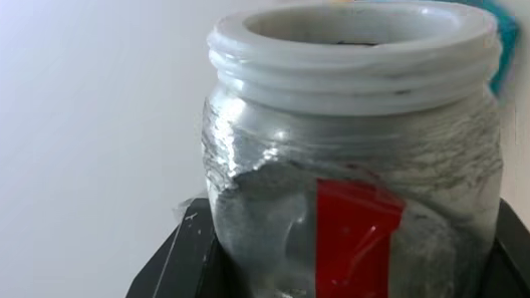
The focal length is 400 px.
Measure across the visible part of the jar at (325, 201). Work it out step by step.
True size ≈ 4.7 cm
Opposite edges: (210, 201), (498, 201)
Size in the image = 498 − 210 = 288 px
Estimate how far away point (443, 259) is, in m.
0.061
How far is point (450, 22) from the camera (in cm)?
6.8
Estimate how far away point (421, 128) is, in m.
0.056
